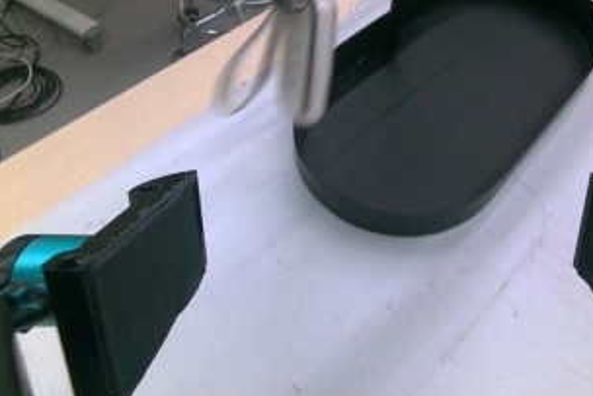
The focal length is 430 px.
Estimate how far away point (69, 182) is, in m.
0.305
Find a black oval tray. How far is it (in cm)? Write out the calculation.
Pixel: (439, 112)
Opposite edges: (365, 29), (522, 154)
Span in the image = √((522 − 365)² + (154 − 29)²) = 201 px
Real span ≈ 15.4 cm
Depth = focal length × real span / span in the image = 430 × 15.4 / 201 = 32.9 cm
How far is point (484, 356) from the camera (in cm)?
22.6
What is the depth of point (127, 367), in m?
0.066
